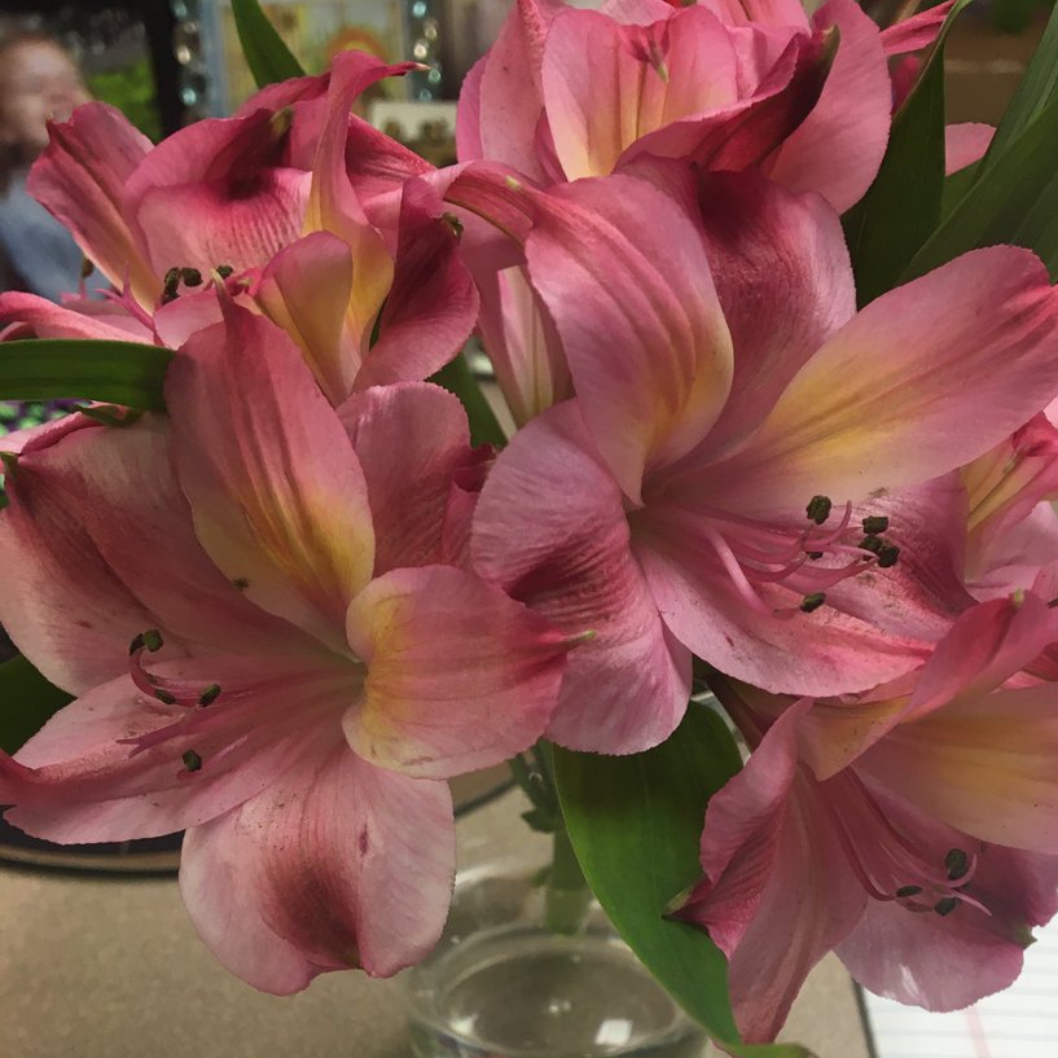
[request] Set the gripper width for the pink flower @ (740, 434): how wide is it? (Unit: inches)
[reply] 3.7 inches
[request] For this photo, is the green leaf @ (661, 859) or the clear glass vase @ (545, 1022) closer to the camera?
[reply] the green leaf
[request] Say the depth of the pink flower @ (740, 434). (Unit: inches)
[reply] 11.2 inches
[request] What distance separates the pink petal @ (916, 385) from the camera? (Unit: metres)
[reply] 0.265 metres
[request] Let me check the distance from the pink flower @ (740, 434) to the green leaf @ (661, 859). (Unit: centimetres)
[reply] 6.7 centimetres
